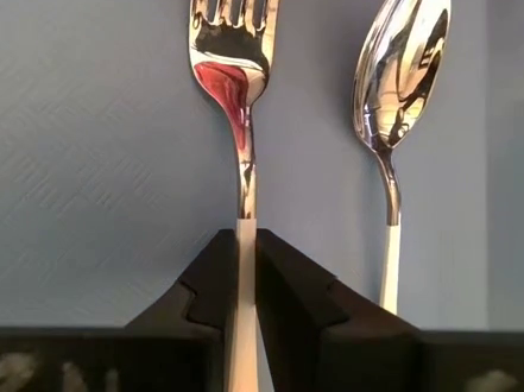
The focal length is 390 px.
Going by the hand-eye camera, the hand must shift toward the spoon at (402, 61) up.
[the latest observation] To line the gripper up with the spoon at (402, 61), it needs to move 4.0 cm right.
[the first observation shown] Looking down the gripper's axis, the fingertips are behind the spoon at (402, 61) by 0.9 cm.
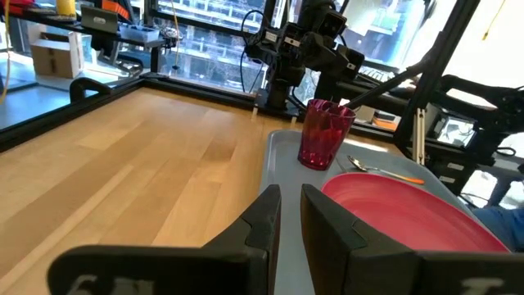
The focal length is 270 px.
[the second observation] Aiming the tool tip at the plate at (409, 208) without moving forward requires 22.5 cm right and 18.0 cm down.
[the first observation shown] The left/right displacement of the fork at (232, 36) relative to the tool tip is 0.5 cm left.
